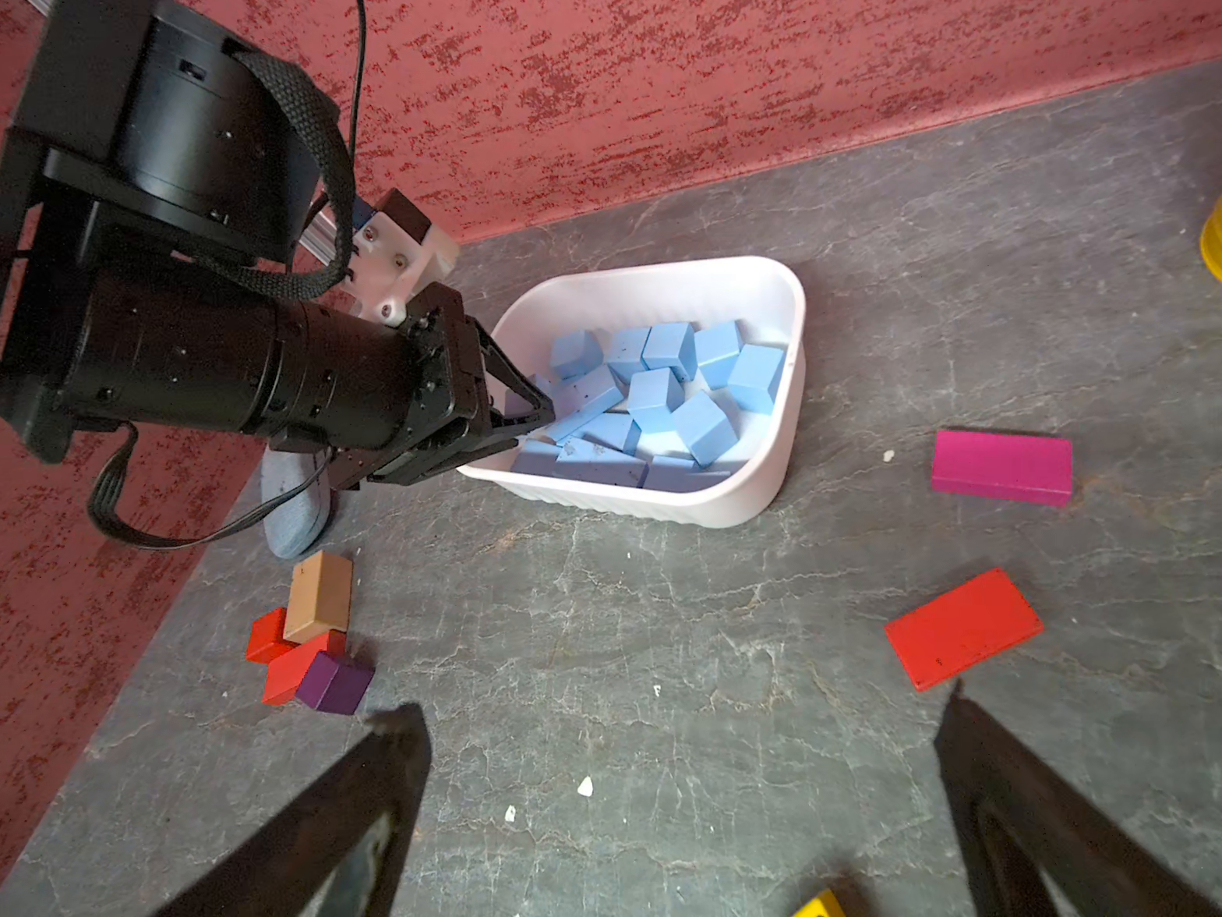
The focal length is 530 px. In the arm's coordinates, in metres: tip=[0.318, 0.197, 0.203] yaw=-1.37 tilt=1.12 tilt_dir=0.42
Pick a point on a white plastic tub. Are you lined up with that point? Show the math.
White plastic tub: pixel (750, 291)
Going straight down, the gripper lands at: (851, 799)
Gap right in the image ≈ -0.011 m
Gap up in the image ≈ 0.266 m
Image right, in the arm's axes = (cos(yaw), sin(yaw)) = (cos(-1.37), sin(-1.37)) = (0.199, -0.980)
Image up, in the arm's axes = (-sin(yaw), cos(yaw)) = (0.980, 0.199)
Move = gap right × image right + gap up × image up = -0.011 × (0.199, -0.980) + 0.266 × (0.980, 0.199) = (0.258, 0.064) m
Target = tip + move = (0.318, 0.197) + (0.258, 0.064) = (0.576, 0.261) m
Distance to move = √(0.258² + 0.064²) = 0.266 m
Lined up (within 0.02 m)? 0.266 ≥ 0.02, so no
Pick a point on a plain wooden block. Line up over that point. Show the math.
Plain wooden block: pixel (324, 574)
Going straight down, the gripper lands at: (851, 799)
Gap right in the image ≈ -0.371 m
Gap up in the image ≈ 0.140 m
Image right, in the arm's axes = (cos(yaw), sin(yaw)) = (cos(-1.37), sin(-1.37)) = (0.199, -0.980)
Image up, in the arm's axes = (-sin(yaw), cos(yaw)) = (0.980, 0.199)
Move = gap right × image right + gap up × image up = -0.371 × (0.199, -0.980) + 0.140 × (0.980, 0.199) = (0.063, 0.391) m
Target = tip + move = (0.318, 0.197) + (0.063, 0.391) = (0.381, 0.588) m
Distance to move = √(0.063² + 0.391²) = 0.396 m
Already lined up (within 0.02 m)? 0.396 ≥ 0.02, so no
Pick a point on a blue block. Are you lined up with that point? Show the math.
Blue block: pixel (761, 362)
Going straight down, the gripper lands at: (851, 799)
Gap right in the image ≈ -0.013 m
Gap up in the image ≈ 0.218 m
Image right, in the arm's axes = (cos(yaw), sin(yaw)) = (cos(-1.37), sin(-1.37)) = (0.199, -0.980)
Image up, in the arm's axes = (-sin(yaw), cos(yaw)) = (0.980, 0.199)
Move = gap right × image right + gap up × image up = -0.013 × (0.199, -0.980) + 0.218 × (0.980, 0.199) = (0.211, 0.056) m
Target = tip + move = (0.318, 0.197) + (0.211, 0.056) = (0.529, 0.253) m
Distance to move = √(0.211² + 0.056²) = 0.218 m
Lined up (within 0.02 m)? 0.218 ≥ 0.02, so no
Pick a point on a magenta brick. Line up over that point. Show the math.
Magenta brick: pixel (1005, 466)
Going straight down, the gripper lands at: (851, 799)
Gap right in the image ≈ 0.101 m
Gap up in the image ≈ 0.130 m
Image right, in the arm's axes = (cos(yaw), sin(yaw)) = (cos(-1.37), sin(-1.37)) = (0.199, -0.980)
Image up, in the arm's axes = (-sin(yaw), cos(yaw)) = (0.980, 0.199)
Move = gap right × image right + gap up × image up = 0.101 × (0.199, -0.980) + 0.130 × (0.980, 0.199) = (0.147, -0.073) m
Target = tip + move = (0.318, 0.197) + (0.147, -0.073) = (0.465, 0.124) m
Distance to move = √(0.147² + (-0.073)²) = 0.164 m
Already lined up (within 0.02 m)? 0.164 ≥ 0.02, so no
